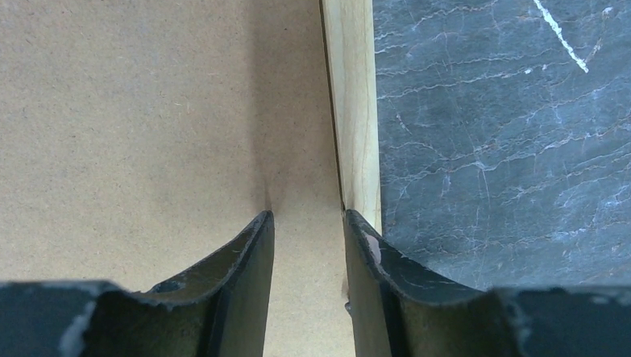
The surface at <191, 246> sits 148mm from the camera.
The camera sees the light wood strip located at <352, 103> at a depth of 132mm.
The 3D distance between the grey marbled table located at <513, 143> and the light wood strip located at <352, 103> comes to 85mm.
The range from the camera to the brown backing board located at <126, 103> is 119mm.
The surface at <512, 160> appears at a camera distance of 167mm.
The nearer to the camera, of the surface at <201, 288> and the grey marbled table located at <513, 143>, is the surface at <201, 288>.
The Euclidean distance from the surface at <348, 342> to the brown backing board located at <126, 103> measures 164mm.
Along the camera's viewing axis, the surface at <258, 118> is 128mm out.
